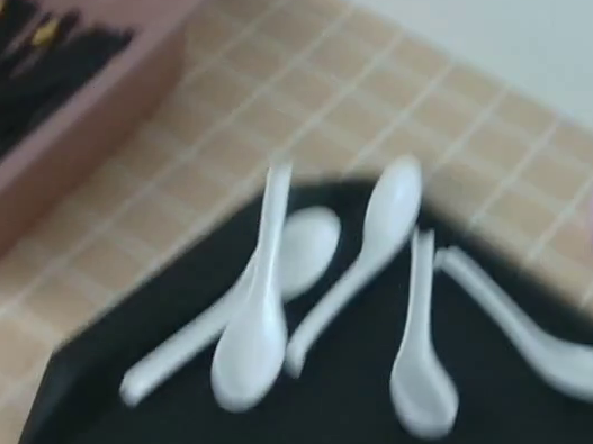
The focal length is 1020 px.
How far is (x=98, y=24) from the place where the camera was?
2.614 feet

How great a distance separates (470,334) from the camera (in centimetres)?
62.3

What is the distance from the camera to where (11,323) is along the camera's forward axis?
26.27 inches

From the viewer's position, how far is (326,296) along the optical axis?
0.64m

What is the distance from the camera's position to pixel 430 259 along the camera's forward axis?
0.65 m

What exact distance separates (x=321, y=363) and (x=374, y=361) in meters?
0.03

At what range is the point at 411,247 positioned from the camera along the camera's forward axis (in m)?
0.66

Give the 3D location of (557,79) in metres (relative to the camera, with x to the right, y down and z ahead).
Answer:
(0.182, -0.101, 0.703)

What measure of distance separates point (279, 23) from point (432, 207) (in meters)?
0.21

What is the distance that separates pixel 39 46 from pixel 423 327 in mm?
369

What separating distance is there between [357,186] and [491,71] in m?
0.14

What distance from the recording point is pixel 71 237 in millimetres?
701

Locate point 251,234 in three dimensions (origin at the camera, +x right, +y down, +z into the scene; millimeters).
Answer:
(-28, 8, 670)

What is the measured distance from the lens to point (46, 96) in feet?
2.48

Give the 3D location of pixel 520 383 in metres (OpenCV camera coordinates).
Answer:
(0.133, 0.098, 0.599)

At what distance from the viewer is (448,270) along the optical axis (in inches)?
25.59

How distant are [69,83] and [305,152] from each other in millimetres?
172

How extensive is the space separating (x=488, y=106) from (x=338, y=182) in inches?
5.11
